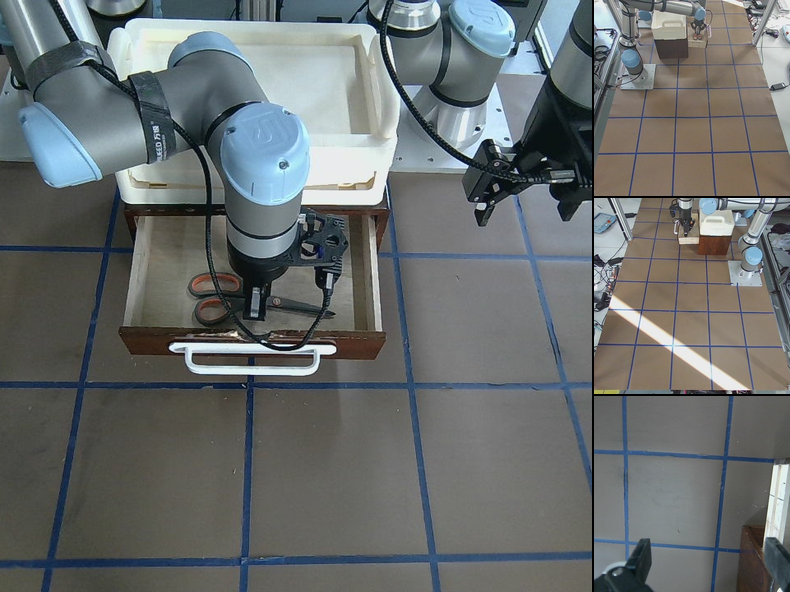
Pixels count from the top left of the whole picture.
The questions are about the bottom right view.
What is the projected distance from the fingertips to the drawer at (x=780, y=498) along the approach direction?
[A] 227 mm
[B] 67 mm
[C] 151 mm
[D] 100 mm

[C] 151 mm

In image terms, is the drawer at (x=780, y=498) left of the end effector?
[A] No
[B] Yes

[A] No

